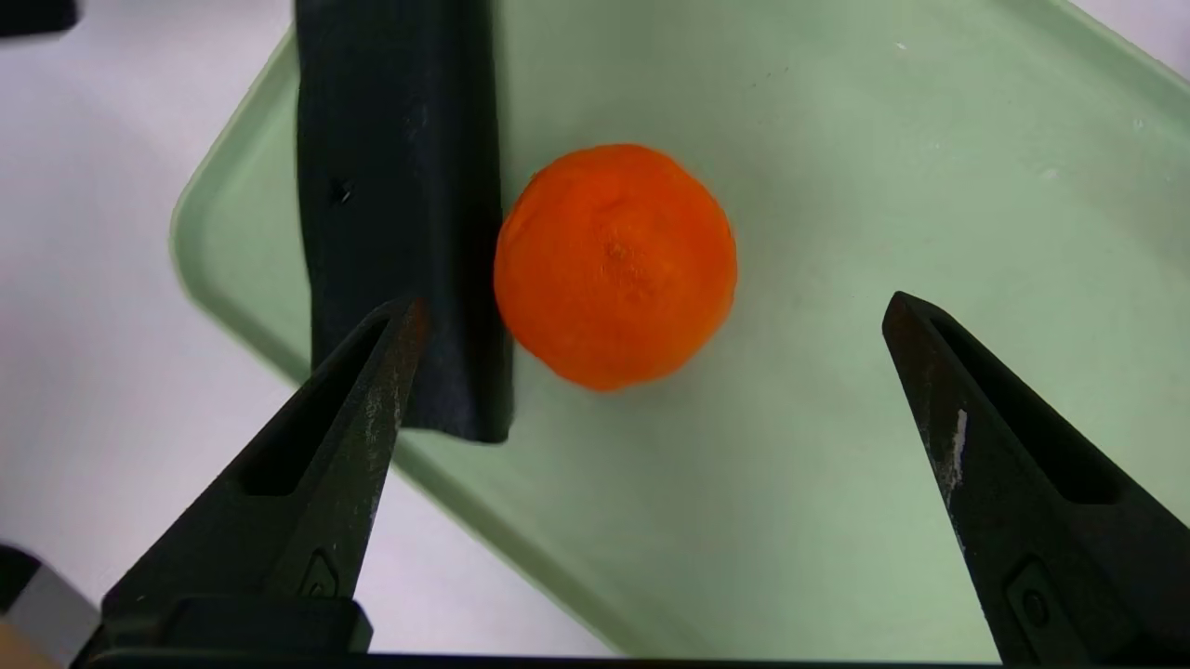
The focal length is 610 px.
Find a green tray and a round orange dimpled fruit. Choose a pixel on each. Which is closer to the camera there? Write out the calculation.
Green tray: at (935, 142), depth: about 21.1 cm
Round orange dimpled fruit: at (617, 244), depth: about 15.3 cm
Comparison: 15.3 < 21.1
Answer: round orange dimpled fruit
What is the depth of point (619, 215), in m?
0.154
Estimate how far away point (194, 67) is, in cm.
24.9
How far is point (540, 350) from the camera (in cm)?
16.8
